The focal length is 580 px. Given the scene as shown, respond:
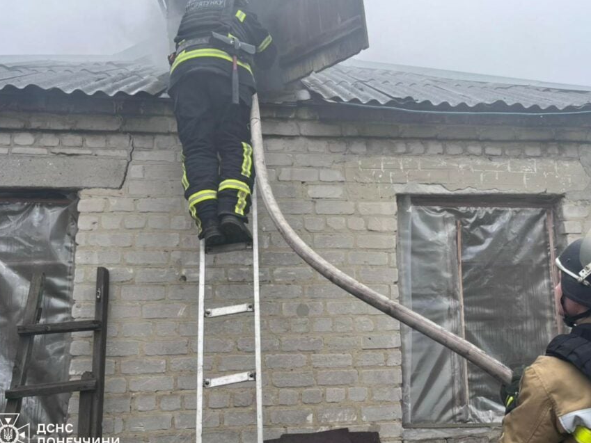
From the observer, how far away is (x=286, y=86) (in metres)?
4.17

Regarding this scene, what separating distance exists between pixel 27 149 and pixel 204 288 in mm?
1543

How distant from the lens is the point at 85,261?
3.76m

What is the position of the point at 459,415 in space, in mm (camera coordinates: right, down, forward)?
(1114, 1317, 3933)

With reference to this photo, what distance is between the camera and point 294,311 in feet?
12.4

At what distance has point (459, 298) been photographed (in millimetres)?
4076

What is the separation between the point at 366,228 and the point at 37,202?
2.22 metres

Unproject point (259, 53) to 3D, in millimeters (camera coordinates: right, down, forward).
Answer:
(-231, -1094, 3819)

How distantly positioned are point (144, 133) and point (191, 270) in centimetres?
99

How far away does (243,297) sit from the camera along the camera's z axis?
378cm

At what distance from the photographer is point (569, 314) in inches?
78.7

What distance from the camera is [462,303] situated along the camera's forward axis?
160 inches

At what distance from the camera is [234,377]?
10.4 ft

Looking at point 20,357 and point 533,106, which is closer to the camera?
point 20,357

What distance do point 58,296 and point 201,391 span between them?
52.7 inches

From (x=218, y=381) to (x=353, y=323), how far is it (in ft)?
3.45

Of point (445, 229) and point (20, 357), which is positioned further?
point (445, 229)

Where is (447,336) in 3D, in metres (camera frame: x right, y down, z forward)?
(0.59, 0.45, 2.25)

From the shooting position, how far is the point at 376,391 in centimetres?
374

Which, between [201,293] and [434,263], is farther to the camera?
[434,263]

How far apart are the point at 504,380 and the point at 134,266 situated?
246 cm
